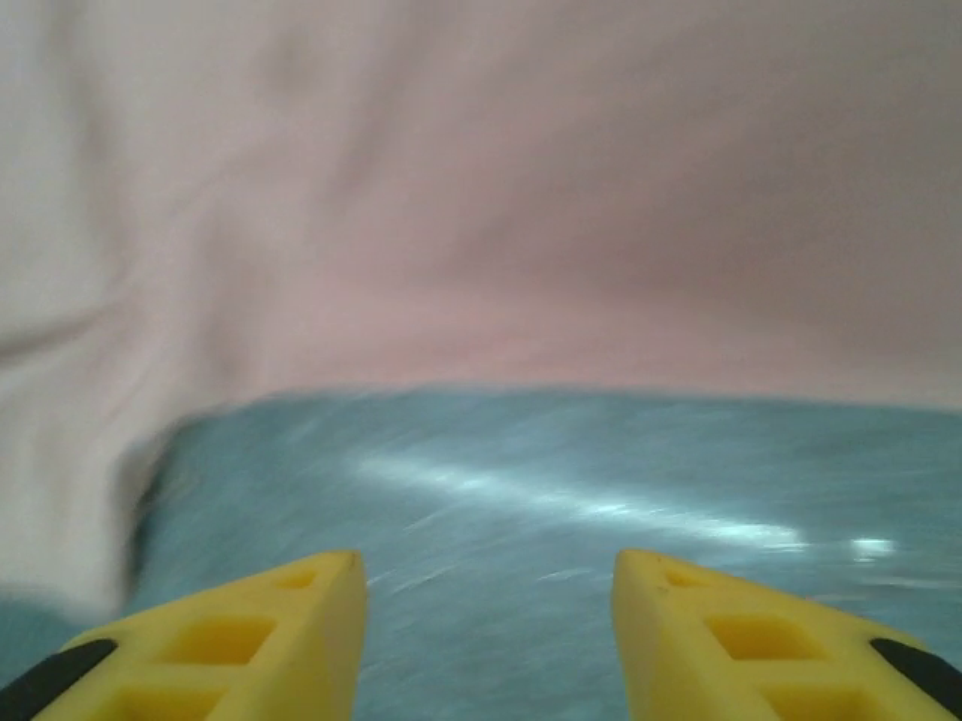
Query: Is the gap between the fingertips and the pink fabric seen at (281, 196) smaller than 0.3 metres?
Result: Yep
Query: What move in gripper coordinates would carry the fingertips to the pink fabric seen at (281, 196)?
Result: Left: 0.064 metres, then up: 0.038 metres, then forward: 0.115 metres
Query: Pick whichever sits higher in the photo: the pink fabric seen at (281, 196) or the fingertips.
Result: The pink fabric seen at (281, 196)
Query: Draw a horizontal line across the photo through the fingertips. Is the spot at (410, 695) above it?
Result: Nope
